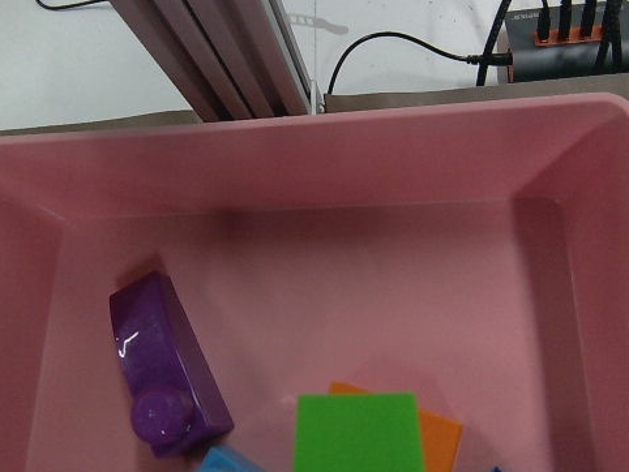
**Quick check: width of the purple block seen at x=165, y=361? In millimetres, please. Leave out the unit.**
42

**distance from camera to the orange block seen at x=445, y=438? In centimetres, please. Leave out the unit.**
27.1

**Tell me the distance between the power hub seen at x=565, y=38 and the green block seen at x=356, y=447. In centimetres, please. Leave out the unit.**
38.6

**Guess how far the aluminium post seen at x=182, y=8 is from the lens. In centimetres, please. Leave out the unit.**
24.9

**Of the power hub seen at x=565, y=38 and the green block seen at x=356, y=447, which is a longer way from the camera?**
power hub

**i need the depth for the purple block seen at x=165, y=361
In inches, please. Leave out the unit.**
11.9

